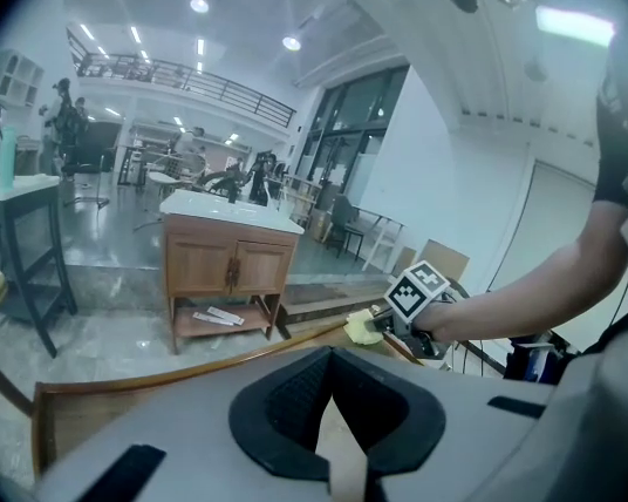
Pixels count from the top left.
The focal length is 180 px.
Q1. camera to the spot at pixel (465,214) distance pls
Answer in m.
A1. approx. 1.770 m

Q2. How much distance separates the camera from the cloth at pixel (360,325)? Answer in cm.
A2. approx. 36.8 cm

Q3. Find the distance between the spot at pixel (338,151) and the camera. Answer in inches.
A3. approx. 163.0 in

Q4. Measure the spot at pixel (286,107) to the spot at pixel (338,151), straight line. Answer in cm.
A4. approx. 255.9 cm

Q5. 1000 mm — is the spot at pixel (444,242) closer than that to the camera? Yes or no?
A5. no

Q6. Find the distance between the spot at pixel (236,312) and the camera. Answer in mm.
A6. approx. 1028 mm

